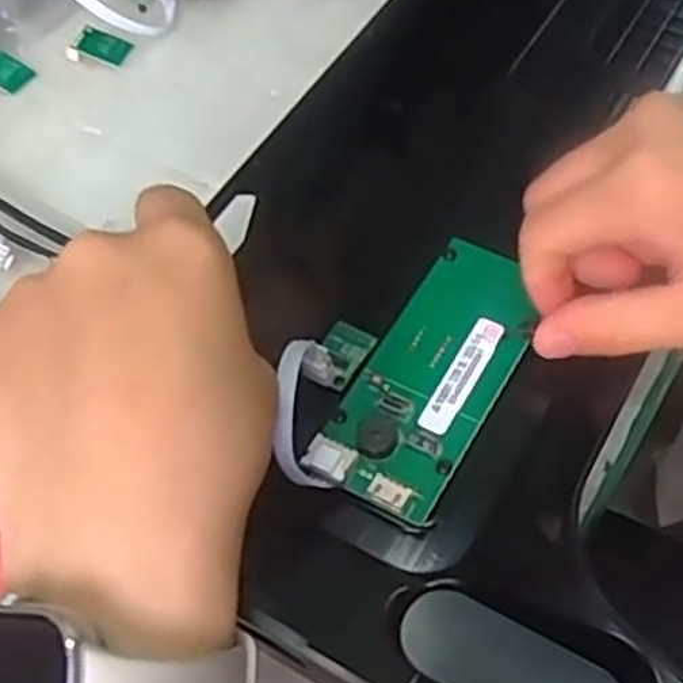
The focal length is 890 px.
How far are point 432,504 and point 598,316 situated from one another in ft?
0.266

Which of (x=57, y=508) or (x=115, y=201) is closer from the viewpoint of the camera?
(x=57, y=508)

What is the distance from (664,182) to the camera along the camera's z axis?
253 millimetres

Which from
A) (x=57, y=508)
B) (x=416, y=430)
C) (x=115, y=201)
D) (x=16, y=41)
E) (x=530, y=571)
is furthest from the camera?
(x=16, y=41)

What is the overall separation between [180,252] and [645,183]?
5.27 inches

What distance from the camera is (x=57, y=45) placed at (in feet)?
1.449

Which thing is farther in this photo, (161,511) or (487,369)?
(487,369)

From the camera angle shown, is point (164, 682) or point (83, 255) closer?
point (164, 682)

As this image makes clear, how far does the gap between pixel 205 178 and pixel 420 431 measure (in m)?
0.158

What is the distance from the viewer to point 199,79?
422 millimetres

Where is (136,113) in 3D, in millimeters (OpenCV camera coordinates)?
(-93, -104, 413)

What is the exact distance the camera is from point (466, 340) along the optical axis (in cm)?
31.6

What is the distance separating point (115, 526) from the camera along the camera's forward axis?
7.44 inches

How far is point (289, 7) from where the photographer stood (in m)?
0.446

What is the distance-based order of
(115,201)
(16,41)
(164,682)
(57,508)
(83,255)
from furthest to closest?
(16,41)
(115,201)
(83,255)
(57,508)
(164,682)

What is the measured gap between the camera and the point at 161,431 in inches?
8.02

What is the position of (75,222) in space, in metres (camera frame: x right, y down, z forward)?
(-0.109, -0.049, 0.376)

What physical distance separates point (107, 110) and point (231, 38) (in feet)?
0.232

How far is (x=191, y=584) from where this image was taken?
0.187 meters

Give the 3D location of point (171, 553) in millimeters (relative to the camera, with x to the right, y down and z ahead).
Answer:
(-36, 45, 189)

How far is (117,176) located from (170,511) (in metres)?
0.234

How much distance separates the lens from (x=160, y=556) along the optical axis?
0.188 meters

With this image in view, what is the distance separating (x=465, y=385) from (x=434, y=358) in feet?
0.050
